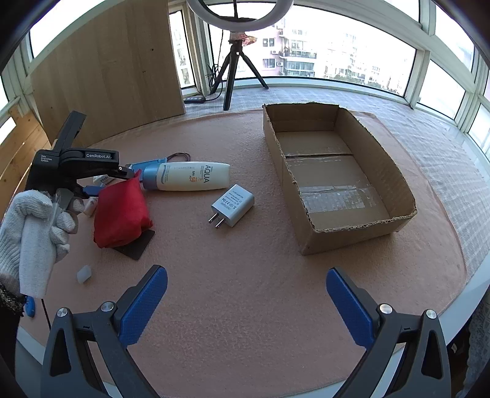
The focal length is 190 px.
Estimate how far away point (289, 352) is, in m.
0.157
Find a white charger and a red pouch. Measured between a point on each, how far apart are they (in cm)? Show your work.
White charger: pixel (237, 200), depth ≈ 24.1 cm
Red pouch: pixel (121, 213), depth ≈ 21.8 cm
Gap in the image plane ≈ 15.9 cm
Depth gap = 24.1 - 21.8 = 2.3 cm
Total distance = √(gap in the image plane² + depth gap²) = √(15.9² + 2.3²) = 16.1 cm
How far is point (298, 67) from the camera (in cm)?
49.0
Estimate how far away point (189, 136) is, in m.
0.371
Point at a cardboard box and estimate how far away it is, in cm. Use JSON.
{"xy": [348, 194], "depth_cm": 25.7}
